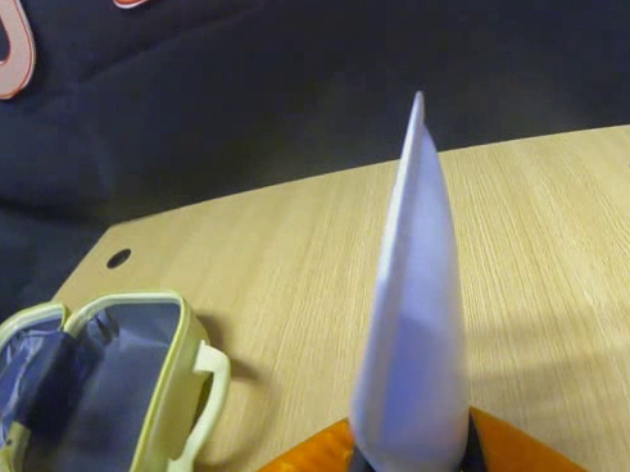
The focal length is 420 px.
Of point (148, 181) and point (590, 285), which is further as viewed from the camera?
point (148, 181)

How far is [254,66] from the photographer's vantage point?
19.52 inches

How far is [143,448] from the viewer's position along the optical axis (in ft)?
0.854

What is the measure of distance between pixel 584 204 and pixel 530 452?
15.25 inches

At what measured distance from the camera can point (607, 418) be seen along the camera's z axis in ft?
0.680

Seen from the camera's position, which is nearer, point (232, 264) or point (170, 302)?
point (170, 302)

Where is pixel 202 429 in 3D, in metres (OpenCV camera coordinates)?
(-0.098, 0.171, 0.290)

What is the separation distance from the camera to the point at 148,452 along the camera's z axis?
0.262 metres

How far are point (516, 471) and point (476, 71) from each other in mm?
508

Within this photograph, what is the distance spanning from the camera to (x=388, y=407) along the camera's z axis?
0.096 meters

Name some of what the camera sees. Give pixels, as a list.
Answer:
- tube (413, 330)

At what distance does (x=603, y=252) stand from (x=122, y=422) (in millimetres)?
521

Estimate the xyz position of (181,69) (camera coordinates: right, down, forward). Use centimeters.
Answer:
(-19.4, -25.2, 50.8)

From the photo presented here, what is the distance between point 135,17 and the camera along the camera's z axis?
0.442 m

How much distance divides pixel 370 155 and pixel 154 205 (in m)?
0.412

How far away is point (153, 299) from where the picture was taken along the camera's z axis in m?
0.416

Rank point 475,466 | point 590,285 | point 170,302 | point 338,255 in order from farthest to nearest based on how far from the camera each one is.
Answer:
point 338,255 → point 170,302 → point 590,285 → point 475,466

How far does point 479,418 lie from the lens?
12.0cm
